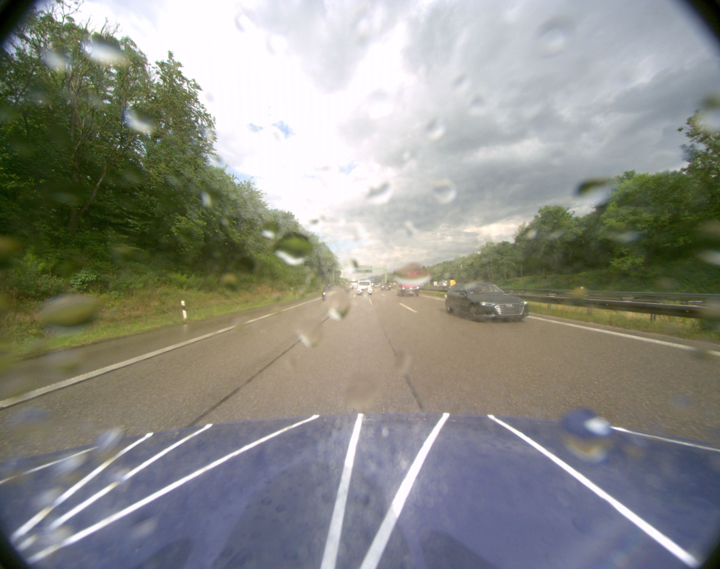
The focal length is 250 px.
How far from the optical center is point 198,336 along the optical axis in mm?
8771

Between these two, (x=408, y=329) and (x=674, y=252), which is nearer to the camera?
(x=408, y=329)

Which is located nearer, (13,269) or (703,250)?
(13,269)

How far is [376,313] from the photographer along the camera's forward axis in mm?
13861

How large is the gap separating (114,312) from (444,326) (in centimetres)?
1484

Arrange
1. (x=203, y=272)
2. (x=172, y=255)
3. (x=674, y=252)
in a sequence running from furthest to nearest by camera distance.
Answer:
(x=674, y=252) → (x=203, y=272) → (x=172, y=255)

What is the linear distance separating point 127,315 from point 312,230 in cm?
6829

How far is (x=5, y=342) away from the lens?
7.95 meters

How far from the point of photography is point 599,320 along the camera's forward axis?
27.3 feet

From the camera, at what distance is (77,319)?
10335mm

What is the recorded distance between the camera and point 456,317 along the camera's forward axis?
37.7 ft

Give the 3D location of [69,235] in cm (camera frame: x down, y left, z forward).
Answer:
(-299, 1678, 1452)

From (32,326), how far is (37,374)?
236 inches

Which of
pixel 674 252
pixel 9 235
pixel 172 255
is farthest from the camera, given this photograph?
pixel 674 252

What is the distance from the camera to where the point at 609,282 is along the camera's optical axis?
115 ft

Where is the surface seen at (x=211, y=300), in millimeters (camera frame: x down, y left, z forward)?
(1010, 11575, 19477)

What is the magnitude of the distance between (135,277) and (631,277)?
162 feet

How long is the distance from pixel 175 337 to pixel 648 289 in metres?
43.0

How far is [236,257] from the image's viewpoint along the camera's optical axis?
106 ft

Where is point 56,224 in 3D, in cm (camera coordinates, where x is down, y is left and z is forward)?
(-336, 1634, 1356)

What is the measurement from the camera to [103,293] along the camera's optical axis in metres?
12.5

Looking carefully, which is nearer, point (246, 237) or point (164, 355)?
point (164, 355)

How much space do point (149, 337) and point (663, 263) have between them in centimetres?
4901
